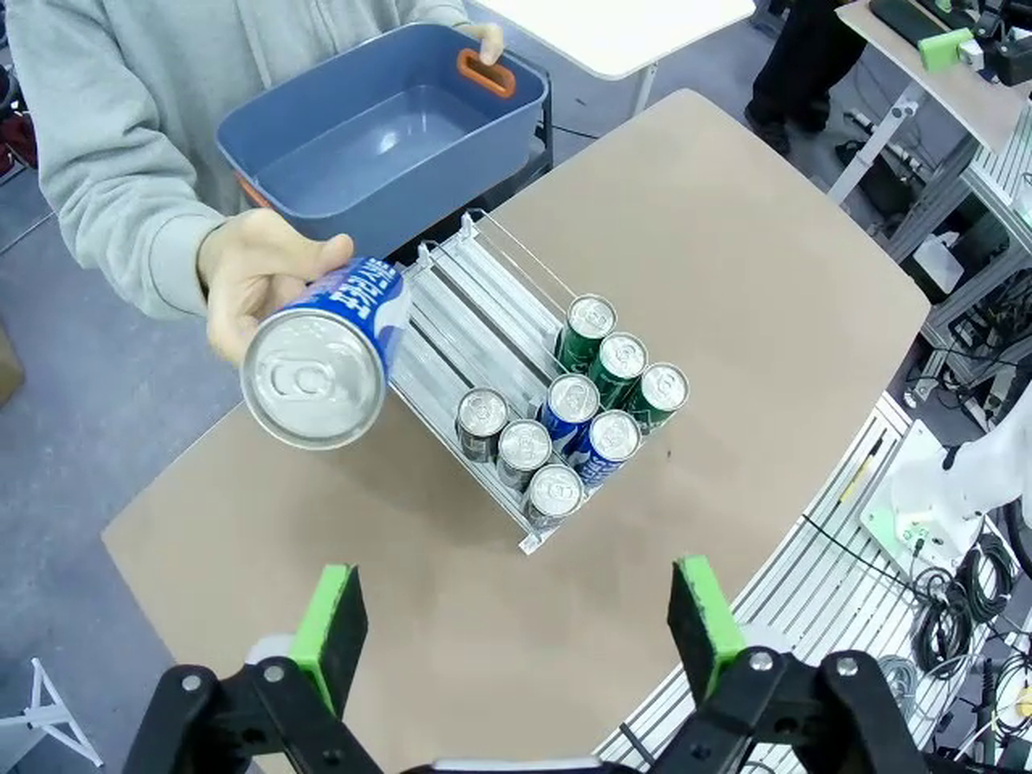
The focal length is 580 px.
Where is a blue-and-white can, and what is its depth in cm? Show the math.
Pixel: (610, 442)
Edges: (587, 431), (621, 465)
Span in pixels = sqrt((621 - 587)^2 + (465 - 431)^2) = 48 px
Physical span: about 4.6 cm
Depth = focal length * physical span / span in pixels = 580 * 4.6 / 48 = 55.6 cm
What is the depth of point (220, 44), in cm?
45.3
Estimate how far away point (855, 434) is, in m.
0.73
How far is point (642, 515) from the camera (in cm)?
67.4
